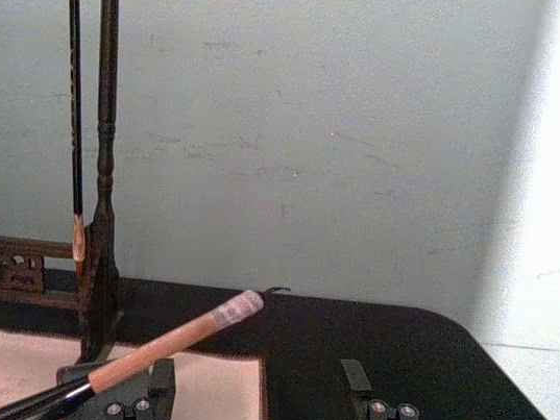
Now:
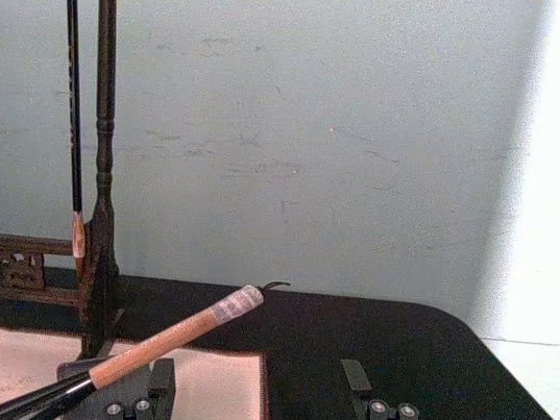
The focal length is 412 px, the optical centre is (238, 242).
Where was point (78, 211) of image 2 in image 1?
[79, 213]
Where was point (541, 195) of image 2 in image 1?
[542, 200]
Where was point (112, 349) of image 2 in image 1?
[111, 352]
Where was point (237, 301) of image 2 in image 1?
[237, 307]
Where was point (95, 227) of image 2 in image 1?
[95, 230]
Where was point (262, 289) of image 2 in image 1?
[262, 294]
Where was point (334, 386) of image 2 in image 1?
[334, 390]
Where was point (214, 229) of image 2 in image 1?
[214, 232]
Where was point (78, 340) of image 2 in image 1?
[77, 343]
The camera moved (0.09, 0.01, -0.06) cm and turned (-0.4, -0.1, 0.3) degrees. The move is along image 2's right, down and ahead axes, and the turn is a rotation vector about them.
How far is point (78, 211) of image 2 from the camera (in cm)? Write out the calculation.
Match in image 1: (79, 213)
Lens distortion: small
Without the rotation = (79, 213) rotated by (0.4, 0.1, -0.3) degrees = (80, 211)
Parallax in x = 80 - 78 = 2 px, too small to triangulate
Depth by eye ≈ 31.8 cm
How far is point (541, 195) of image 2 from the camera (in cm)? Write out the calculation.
Match in image 1: (542, 200)
Lens distortion: small
Without the rotation = (542, 200) rotated by (0.4, 0.1, -0.3) degrees = (543, 195)
Parallax in x = 543 - 541 = 2 px, too small to triangulate
Depth by eye ≈ 48.2 cm
